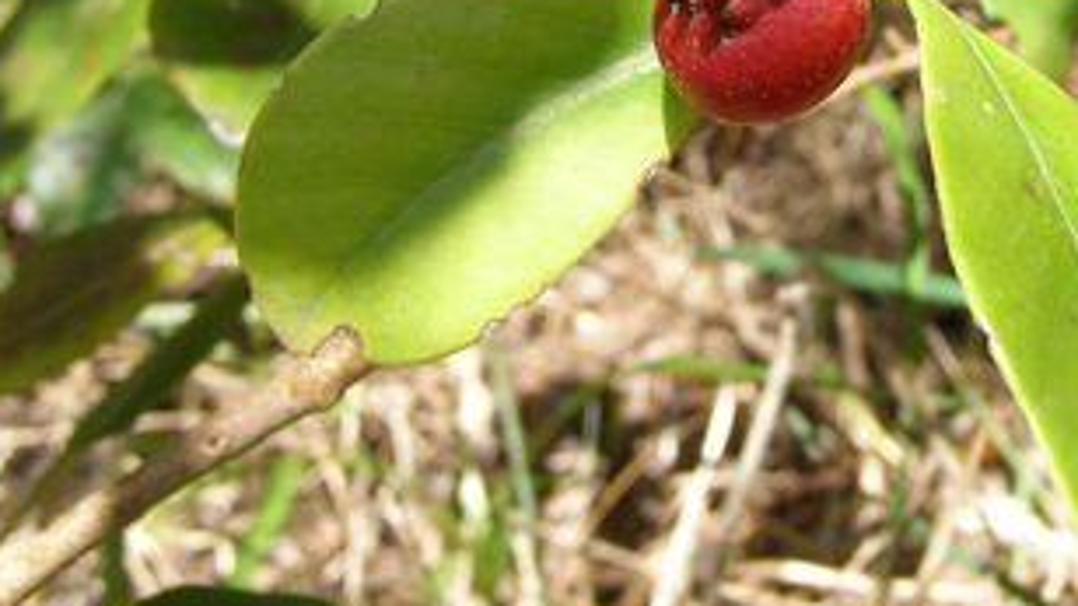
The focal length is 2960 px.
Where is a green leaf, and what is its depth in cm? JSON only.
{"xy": [453, 155], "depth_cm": 30.5}
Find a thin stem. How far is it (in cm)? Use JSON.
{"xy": [152, 485], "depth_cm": 32.6}
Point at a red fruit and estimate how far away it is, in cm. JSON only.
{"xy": [757, 12], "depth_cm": 28.7}
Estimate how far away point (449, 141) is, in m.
0.304
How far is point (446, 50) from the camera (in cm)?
30.5
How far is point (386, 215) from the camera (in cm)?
30.3
